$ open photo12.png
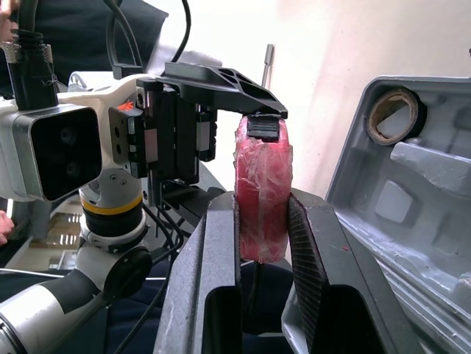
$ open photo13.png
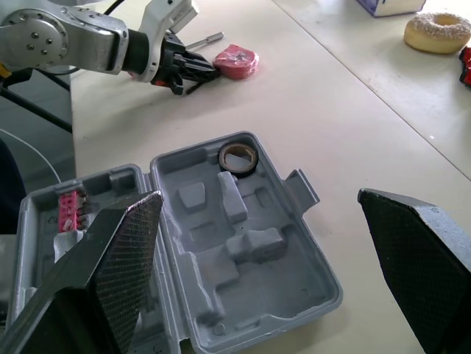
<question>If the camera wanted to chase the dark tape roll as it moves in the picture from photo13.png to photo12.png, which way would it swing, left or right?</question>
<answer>right</answer>
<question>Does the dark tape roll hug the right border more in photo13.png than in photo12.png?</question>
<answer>no</answer>
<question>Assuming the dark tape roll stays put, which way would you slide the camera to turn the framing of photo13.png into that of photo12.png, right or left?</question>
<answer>left</answer>
